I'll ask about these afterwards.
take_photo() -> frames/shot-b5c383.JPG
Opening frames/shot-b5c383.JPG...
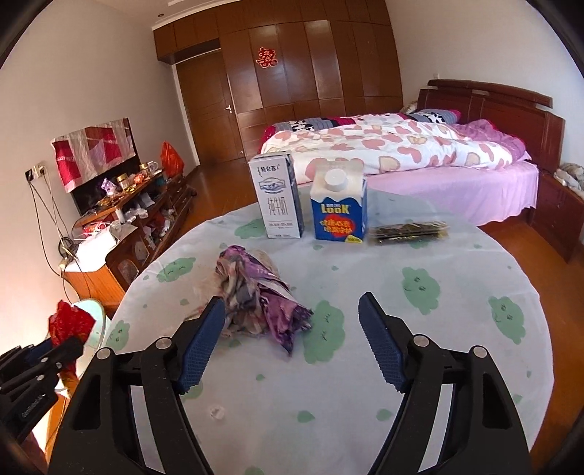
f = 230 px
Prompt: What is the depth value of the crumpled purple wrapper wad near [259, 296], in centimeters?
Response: 21.1 cm

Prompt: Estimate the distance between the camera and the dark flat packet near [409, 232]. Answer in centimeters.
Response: 28.1 cm

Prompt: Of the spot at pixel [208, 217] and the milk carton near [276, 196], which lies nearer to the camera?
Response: the milk carton near [276, 196]

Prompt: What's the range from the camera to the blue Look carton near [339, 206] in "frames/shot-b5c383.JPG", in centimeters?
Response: 29.5 cm

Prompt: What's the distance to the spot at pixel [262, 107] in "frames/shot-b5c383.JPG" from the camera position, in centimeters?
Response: 284.0 cm

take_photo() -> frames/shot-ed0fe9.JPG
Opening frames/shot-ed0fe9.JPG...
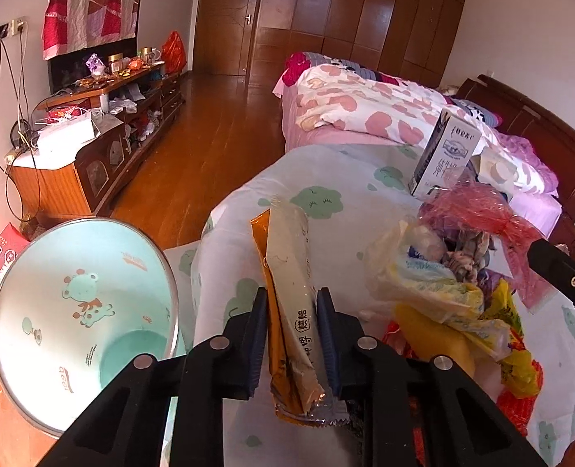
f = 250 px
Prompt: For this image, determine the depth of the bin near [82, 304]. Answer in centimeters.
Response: 25.7 cm

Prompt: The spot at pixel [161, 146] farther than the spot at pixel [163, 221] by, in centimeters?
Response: 43.9 cm

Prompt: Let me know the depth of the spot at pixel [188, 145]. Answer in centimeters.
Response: 152.4 cm

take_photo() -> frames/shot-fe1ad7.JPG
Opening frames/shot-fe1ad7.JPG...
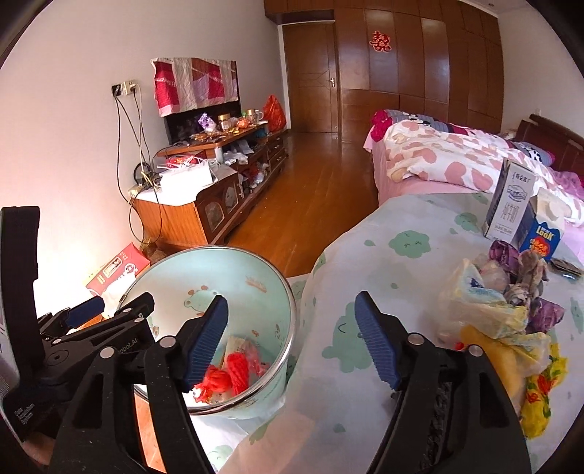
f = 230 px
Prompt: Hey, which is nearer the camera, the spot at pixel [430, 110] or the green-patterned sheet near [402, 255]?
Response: the green-patterned sheet near [402, 255]

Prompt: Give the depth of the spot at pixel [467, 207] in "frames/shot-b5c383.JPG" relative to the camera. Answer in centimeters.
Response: 88.7 cm

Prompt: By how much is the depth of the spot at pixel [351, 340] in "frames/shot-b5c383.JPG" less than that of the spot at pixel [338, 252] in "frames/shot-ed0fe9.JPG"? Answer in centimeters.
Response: 3.1 cm

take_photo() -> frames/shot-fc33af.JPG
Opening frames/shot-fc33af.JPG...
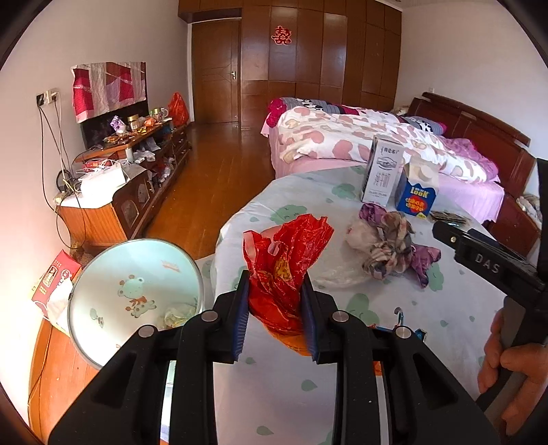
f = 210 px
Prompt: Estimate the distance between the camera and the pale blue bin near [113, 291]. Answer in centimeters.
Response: 28.0 cm

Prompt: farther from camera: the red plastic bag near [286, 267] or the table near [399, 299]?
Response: the table

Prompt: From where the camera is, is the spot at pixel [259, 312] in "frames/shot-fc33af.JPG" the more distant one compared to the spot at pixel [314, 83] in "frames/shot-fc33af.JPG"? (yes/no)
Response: no

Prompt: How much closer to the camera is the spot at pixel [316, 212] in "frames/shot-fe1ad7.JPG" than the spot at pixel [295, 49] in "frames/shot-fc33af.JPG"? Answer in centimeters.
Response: 82.1 cm

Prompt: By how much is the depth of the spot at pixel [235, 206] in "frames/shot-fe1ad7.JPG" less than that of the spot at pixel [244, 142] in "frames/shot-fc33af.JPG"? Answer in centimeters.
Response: 122.5 cm

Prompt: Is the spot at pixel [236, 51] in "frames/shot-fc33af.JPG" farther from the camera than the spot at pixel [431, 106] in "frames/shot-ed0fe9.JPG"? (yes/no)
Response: yes

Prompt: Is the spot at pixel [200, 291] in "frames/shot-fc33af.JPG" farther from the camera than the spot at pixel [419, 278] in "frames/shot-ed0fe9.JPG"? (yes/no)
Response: yes

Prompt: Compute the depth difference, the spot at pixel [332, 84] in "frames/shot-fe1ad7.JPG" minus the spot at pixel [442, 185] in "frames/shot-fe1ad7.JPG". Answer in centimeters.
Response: 230.6 cm

